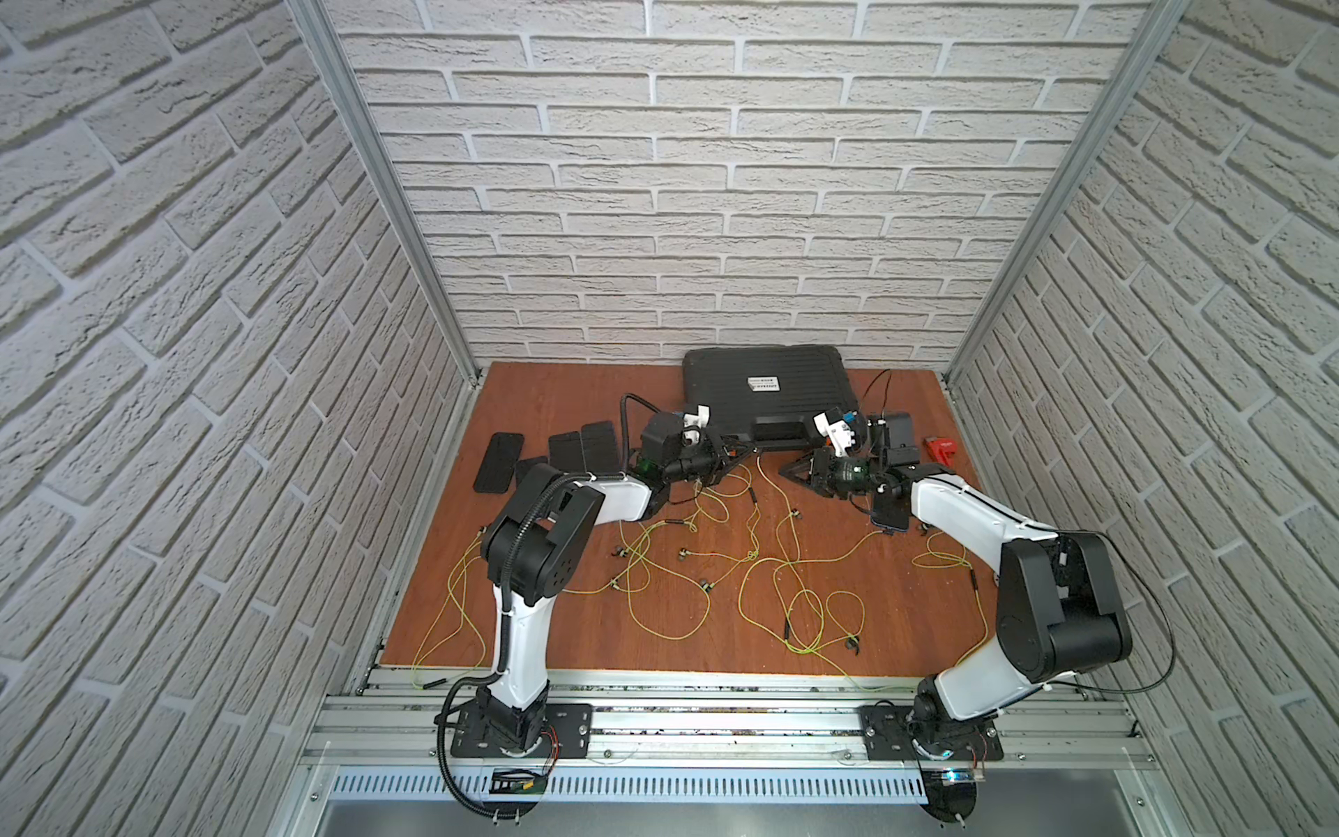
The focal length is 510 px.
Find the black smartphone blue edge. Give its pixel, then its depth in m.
(894, 504), 0.710 m
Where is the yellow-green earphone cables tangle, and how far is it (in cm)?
(745, 533), 96.8 cm
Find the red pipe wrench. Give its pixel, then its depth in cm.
(942, 448), 109.0 cm
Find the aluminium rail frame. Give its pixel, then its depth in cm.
(685, 715), 78.7 cm
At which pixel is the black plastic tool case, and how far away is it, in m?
(757, 394), 1.105 m
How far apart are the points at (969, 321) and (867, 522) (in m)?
0.55
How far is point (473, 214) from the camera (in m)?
0.96
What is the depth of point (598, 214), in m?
0.96
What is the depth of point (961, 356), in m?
1.20
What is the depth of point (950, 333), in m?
1.18
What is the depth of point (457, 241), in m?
1.01
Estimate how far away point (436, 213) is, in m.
0.96
